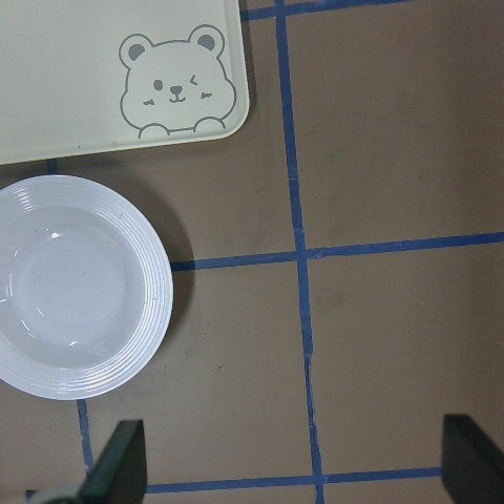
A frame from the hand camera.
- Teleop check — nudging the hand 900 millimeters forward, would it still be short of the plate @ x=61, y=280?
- No.
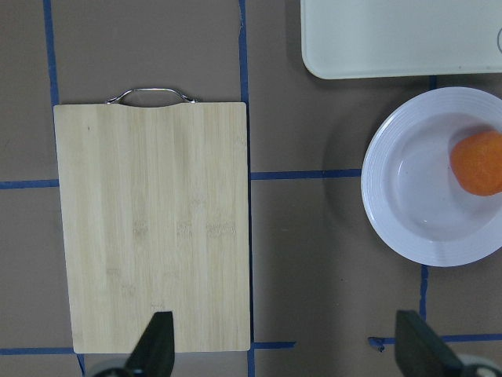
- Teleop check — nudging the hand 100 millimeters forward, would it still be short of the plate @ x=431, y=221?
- Yes.
